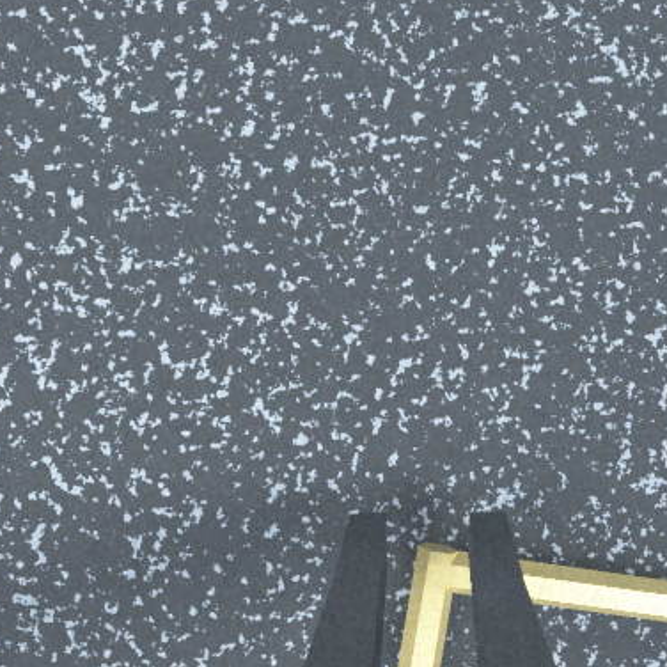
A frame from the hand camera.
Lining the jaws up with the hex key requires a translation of 2 centimeters right and 1 centimeter down.
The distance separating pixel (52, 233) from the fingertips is 7 centimeters.
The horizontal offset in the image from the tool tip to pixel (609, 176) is 3 centimeters right.
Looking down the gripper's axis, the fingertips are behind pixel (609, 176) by 3 centimeters.
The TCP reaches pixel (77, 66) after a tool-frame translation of 5 centimeters left, 7 centimeters up and 3 centimeters forward.
